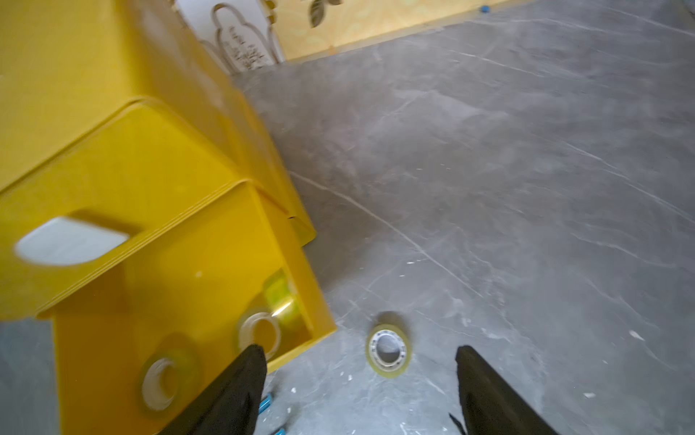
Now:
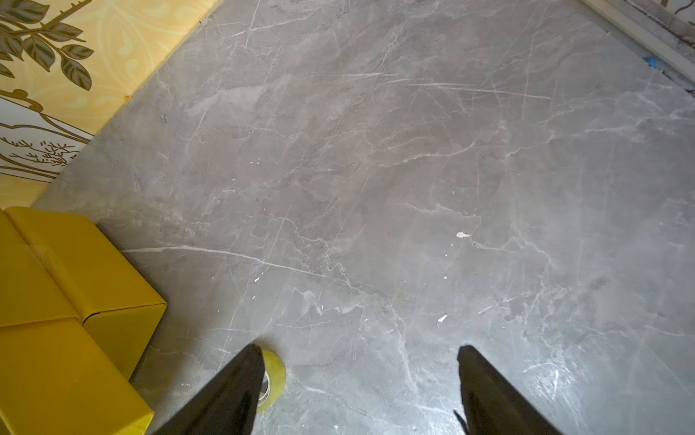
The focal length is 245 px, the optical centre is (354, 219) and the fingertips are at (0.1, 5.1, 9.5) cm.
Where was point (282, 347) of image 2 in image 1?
[415, 332]
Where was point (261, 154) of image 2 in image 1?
[454, 163]
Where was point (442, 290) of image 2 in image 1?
[598, 371]
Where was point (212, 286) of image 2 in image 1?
[363, 244]
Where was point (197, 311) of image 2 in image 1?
[340, 258]
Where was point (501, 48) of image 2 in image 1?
out of view
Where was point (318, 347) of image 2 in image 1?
[452, 352]
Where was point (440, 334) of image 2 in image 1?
[582, 407]
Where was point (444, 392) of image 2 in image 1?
out of view
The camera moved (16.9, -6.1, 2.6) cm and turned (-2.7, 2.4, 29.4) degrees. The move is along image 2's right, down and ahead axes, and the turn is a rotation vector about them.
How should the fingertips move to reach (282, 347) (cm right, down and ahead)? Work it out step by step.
Match in image 1: (415, 332)
Lens distortion: small
Without the rotation = (415, 332) rotated by (2.7, -2.4, -29.4) degrees = (447, 277)
Disparity in x = 447 - 282 = 165 px
Pixels from centre = 447 - 354 = 93 px
Depth = (focal length * move right - pixels from centre * move ahead) / disparity = (245 * 16.9 - 93 * 2.6) / 165 = (4140.5 - 241.8) / 165 = 3898.7 / 165 = 23.6 cm
Right of the camera: about -7.0 cm
Down from the camera: about 11.5 cm
Offset = (right, down, depth) - fingertips = (-7.0, 11.5, 23.6) - (0.1, 5.1, 9.5) = (-7.1, 6.4, 14.1) cm
Between the fingers? no
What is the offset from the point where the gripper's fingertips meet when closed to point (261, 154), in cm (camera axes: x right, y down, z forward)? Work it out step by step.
Match in image 1: (454, 163)
Lens distortion: small
Without the rotation = (454, 163) rotated by (2.7, -2.4, -29.4) degrees = (401, 112)
Disparity in x = 401 - 261 = 140 px
Pixels from centre = 401 - 354 = 47 px
Depth = (focal length * move right - pixels from centre * move ahead) / disparity = (245 * 16.9 - 47 * 2.6) / 140 = (4140.5 - 122.2) / 140 = 4018.3 / 140 = 28.7 cm
Right of the camera: about -11.0 cm
Down from the camera: about -7.1 cm
Offset = (right, down, depth) - fingertips = (-11.0, -7.1, 28.7) - (0.1, 5.1, 9.5) = (-11.1, -12.2, 19.2) cm
Between the fingers? no
